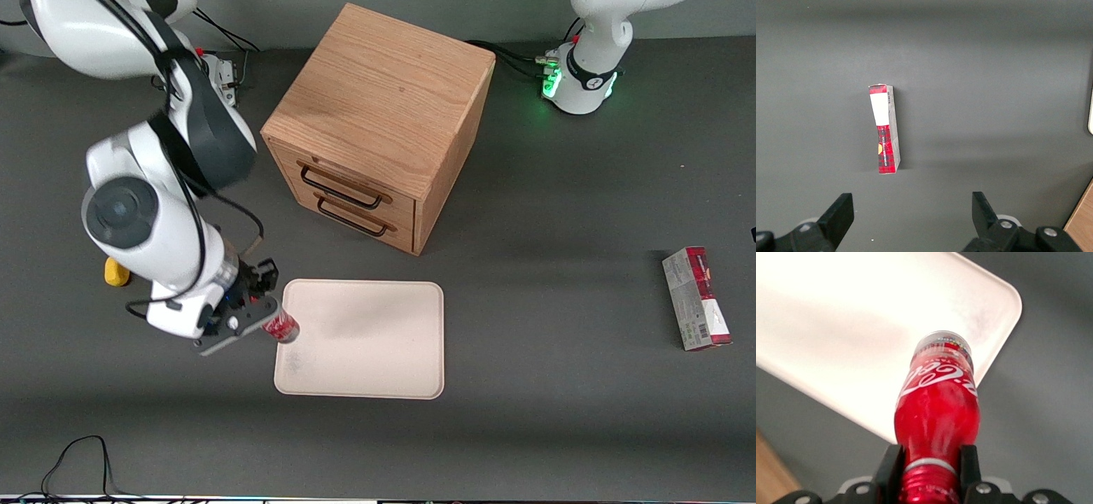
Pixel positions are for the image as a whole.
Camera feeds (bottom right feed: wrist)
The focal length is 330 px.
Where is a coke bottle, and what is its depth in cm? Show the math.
Position in the image: (935, 419)
Endpoints: (896, 440), (974, 440)
Apparent size = 974 - 896 = 78 px
True size ~ 3.8 cm
Depth = focal length * true size / apparent size = 330 * 3.8 / 78 = 16.1 cm
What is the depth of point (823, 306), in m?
0.448
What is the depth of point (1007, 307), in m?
0.437
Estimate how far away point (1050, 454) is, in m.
0.466
